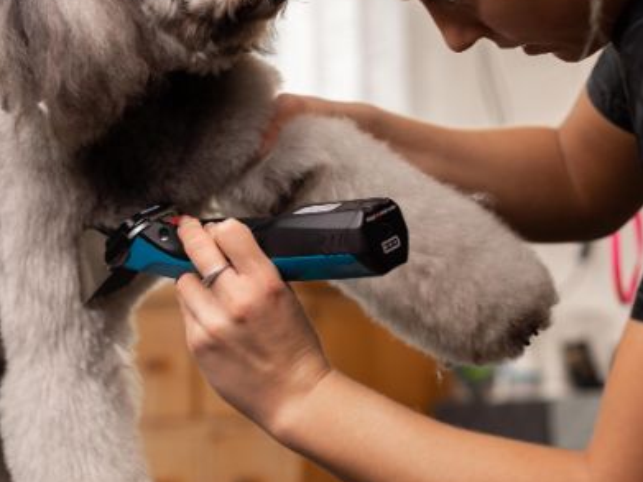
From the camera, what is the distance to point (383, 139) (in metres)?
1.14

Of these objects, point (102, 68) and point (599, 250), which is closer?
point (102, 68)

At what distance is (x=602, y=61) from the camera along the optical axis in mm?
1127

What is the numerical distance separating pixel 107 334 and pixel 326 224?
10.8 inches

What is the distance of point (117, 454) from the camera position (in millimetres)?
945

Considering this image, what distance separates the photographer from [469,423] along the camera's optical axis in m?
2.67

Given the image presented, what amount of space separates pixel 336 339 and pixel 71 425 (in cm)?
161

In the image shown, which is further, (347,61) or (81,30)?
(347,61)

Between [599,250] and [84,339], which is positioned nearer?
[84,339]

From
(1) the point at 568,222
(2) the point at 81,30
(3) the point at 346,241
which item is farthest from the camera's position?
(1) the point at 568,222

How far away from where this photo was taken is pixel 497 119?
8.84 feet

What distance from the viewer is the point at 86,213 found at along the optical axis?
959 millimetres

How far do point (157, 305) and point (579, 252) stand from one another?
2.90ft

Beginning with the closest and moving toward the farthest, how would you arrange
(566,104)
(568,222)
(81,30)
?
(81,30)
(568,222)
(566,104)

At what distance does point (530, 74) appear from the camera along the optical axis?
2608mm

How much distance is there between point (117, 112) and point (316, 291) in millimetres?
1609

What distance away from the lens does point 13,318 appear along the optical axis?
3.15ft

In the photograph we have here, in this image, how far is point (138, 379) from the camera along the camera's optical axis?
1004 millimetres

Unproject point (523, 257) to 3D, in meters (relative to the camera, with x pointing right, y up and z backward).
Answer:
(0.14, -0.01, -0.92)

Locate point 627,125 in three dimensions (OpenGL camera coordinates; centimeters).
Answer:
(25, 10, -111)

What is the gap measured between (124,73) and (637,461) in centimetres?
43

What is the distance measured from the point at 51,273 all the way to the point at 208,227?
6.9 inches

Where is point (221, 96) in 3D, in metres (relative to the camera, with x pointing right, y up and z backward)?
(-0.08, 0.11, -0.98)
